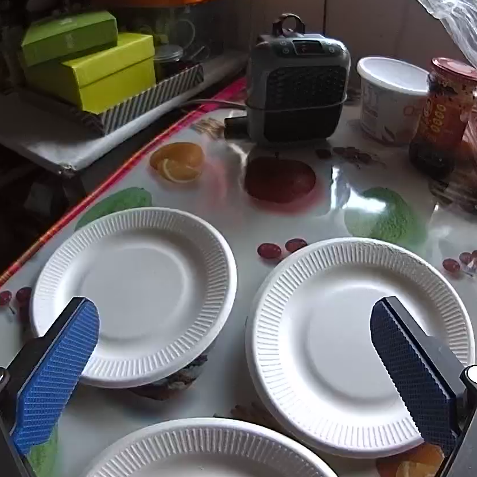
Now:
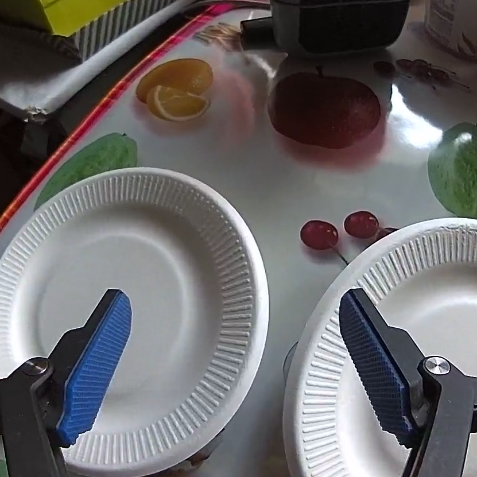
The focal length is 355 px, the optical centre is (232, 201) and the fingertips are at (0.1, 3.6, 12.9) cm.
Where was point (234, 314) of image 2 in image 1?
[215, 289]
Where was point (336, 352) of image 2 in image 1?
[274, 314]
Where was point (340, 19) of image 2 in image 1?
[291, 119]
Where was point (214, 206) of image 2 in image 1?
[208, 232]
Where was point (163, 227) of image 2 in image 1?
[173, 242]
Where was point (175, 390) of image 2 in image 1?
[170, 335]
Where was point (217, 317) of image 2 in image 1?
[204, 294]
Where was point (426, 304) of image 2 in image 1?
[334, 287]
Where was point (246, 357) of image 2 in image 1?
[219, 315]
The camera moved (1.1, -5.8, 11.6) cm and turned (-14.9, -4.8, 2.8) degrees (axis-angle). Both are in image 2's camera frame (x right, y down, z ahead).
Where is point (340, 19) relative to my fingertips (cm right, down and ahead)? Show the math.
In image 1: (291, 119)
Lens distortion: too large to triangulate
Depth by eye ≈ 22.9 cm
Right of the camera ≈ 8.0 cm
Down from the camera ≈ -13.5 cm
Offset = (right, down, depth) - fingertips = (8.0, -13.5, 22.9) - (0.1, 3.6, 12.9) = (7.9, -17.1, 10.0) cm
If I closed now, would that point be between the fingertips? no
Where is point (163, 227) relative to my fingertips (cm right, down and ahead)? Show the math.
In image 1: (173, 242)
Lens distortion: small
Corrected for the turn = (173, 242) rotated by (14.9, 4.8, -2.8) degrees = (203, 151)
Disparity in y = 151 - 227 = -76 px
Pixels from centre = 151 - 201 = -50 px
Depth = (focal length · move down - pixels from centre · move ahead) / disparity = (355 · (-5.8) - (-50) · 11.6) / (-76) = (-2059 - (-580)) / (-76) = -1479 / (-76) = 19.5 cm
Right of the camera = (x - centre x) · depth / focal length = (163 - 232) · 19.5 / 355 = -3.8 cm
Down from the camera = (y - centre y) · depth / focal length = (227 - 201) · 19.5 / 355 = 1.4 cm
Offset = (right, down, depth) - fingertips = (-3.8, 1.4, 19.5) - (0.1, 3.6, 12.9) = (-3.9, -2.2, 6.6) cm
If I closed now, would that point be between the fingertips? no
